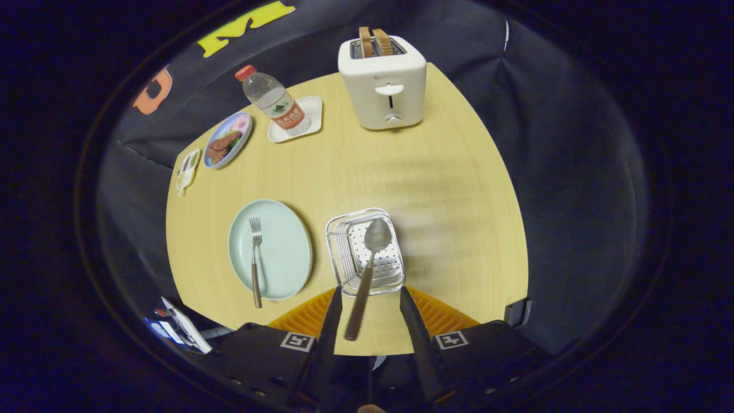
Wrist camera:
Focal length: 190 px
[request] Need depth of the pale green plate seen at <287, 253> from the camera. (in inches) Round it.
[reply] Roughly 12in.
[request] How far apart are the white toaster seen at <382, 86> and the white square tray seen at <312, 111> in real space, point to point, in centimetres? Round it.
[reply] Roughly 23cm.
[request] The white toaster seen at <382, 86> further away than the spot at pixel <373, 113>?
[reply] Nope.
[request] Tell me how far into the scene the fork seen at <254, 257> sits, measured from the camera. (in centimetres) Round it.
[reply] Roughly 28cm.
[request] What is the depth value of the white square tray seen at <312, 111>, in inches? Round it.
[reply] Roughly 14in.
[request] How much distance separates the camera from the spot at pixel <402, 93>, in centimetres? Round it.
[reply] Roughly 21cm.
